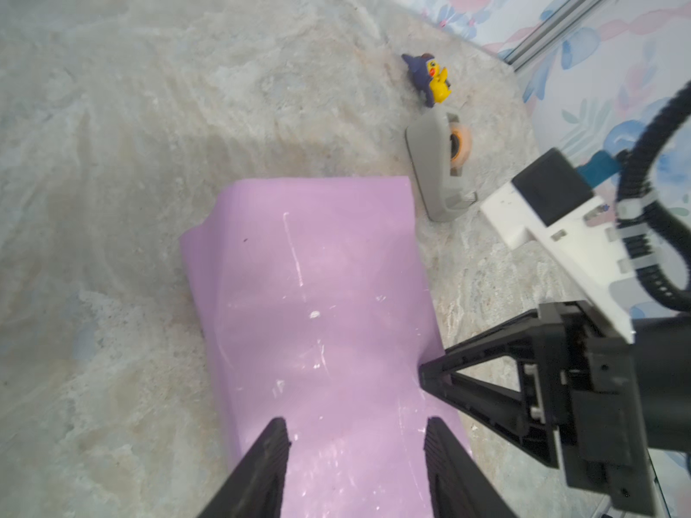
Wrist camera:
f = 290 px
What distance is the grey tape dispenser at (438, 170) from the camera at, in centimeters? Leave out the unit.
33
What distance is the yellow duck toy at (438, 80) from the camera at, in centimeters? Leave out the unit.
38
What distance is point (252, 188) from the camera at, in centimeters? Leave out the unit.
15
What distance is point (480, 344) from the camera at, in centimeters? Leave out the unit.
17
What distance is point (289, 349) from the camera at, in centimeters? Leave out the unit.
15
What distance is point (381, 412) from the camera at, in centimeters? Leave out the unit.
17
